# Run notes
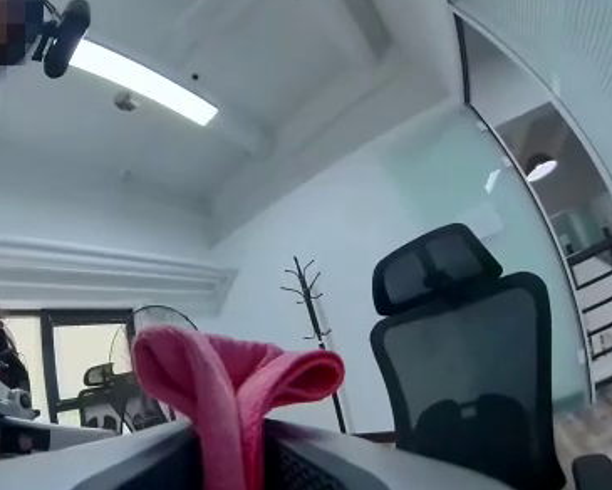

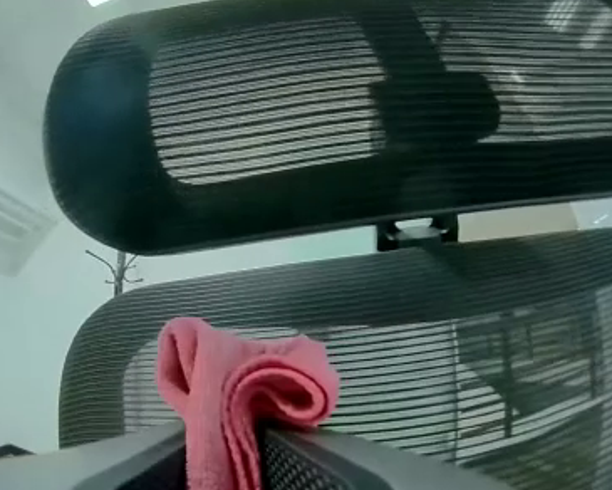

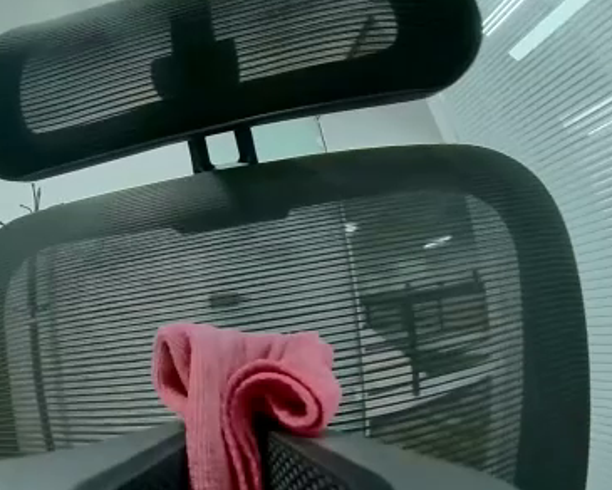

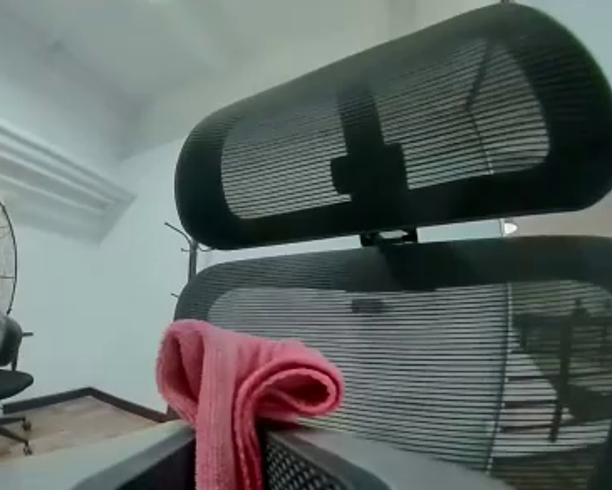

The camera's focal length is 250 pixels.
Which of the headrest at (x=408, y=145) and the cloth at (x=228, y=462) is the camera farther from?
The headrest.
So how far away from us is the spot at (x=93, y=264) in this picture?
Roughly 1.92 metres.
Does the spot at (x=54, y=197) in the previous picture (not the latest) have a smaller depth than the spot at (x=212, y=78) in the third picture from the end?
No.
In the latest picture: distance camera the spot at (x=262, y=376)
Roughly 0.08 metres.
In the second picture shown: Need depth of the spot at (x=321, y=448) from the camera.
Roughly 0.07 metres.
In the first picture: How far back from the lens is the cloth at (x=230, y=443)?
Roughly 0.06 metres.
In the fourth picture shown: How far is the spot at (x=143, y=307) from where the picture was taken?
Roughly 1.71 metres.
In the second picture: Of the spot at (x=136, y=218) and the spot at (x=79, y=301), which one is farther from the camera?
The spot at (x=79, y=301).
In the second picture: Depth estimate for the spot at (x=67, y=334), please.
Roughly 1.13 metres.
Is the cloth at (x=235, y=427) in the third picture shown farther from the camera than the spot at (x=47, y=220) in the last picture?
No.
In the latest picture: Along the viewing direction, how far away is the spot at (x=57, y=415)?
Roughly 1.04 metres.
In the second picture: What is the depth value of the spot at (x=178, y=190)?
Roughly 0.11 metres.
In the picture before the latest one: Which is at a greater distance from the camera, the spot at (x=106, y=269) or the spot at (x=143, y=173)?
The spot at (x=143, y=173).
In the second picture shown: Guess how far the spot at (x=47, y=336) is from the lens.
Roughly 1.11 metres.
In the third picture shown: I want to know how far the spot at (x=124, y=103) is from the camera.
Roughly 0.14 metres.
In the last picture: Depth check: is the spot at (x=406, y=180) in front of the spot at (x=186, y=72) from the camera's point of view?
Yes.
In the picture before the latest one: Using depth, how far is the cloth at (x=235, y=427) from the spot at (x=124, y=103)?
Roughly 0.21 metres.
